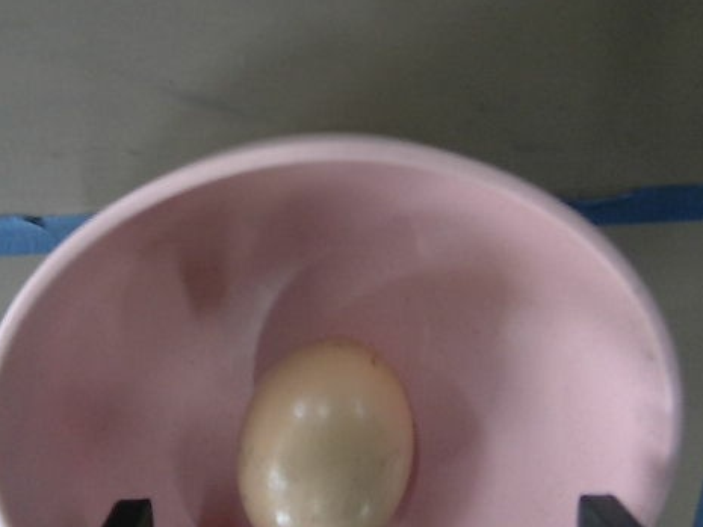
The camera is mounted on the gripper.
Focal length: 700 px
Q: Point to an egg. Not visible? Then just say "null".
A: (x=324, y=450)
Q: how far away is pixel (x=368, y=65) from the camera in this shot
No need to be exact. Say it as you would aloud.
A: one hundred fifty-six millimetres
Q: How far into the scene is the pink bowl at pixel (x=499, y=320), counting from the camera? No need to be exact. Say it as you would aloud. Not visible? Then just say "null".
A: one hundred seventy-two millimetres
